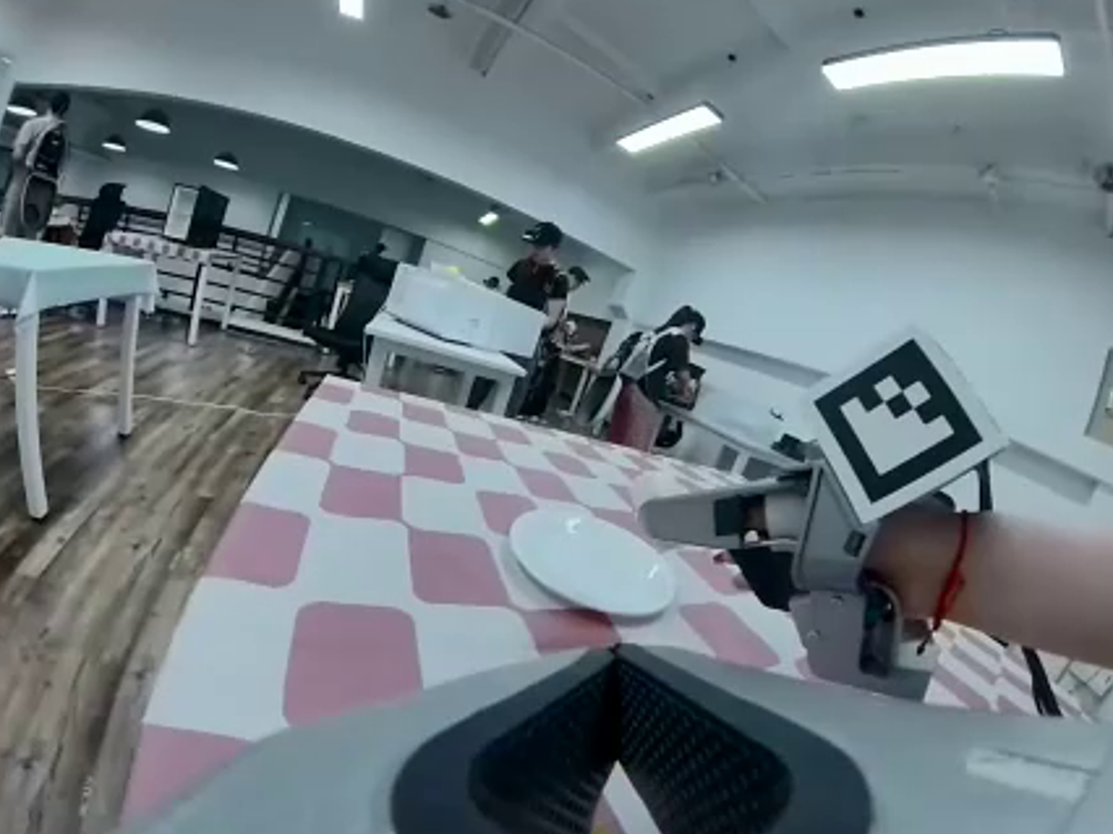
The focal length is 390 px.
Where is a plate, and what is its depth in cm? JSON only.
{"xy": [586, 563], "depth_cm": 33.6}
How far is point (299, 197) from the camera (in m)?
3.651
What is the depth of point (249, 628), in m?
0.149
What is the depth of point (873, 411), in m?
0.145
